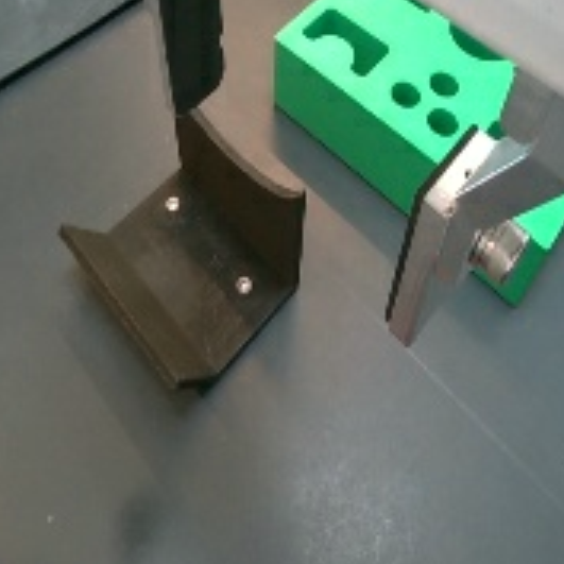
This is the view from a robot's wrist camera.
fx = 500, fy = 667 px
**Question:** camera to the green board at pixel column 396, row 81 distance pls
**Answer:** Roughly 37.1 centimetres from the viewpoint.

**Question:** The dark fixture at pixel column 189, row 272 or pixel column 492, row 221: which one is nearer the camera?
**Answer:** Pixel column 492, row 221 sits closer.

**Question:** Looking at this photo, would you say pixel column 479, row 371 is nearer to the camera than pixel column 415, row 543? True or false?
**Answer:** false

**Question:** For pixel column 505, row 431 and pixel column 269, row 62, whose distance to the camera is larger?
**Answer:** Pixel column 269, row 62 is more distant.

